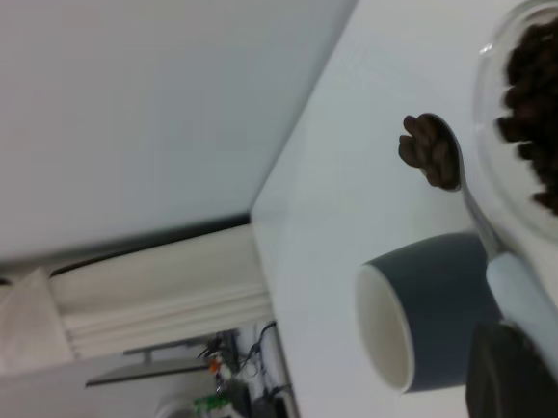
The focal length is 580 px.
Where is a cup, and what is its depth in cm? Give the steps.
Location: (422, 294)
Edge pixels: (410, 245), (446, 387)
Size in pixels = √((446 − 410)² + (387 − 245)²) = 146 px
Real size ≈ 8.3 cm
Depth = focal length × real size / size in pixels = 580 × 8.3 / 146 = 33.0 cm
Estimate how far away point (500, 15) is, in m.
0.328
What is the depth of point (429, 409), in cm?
51.0
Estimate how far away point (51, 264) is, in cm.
100.7
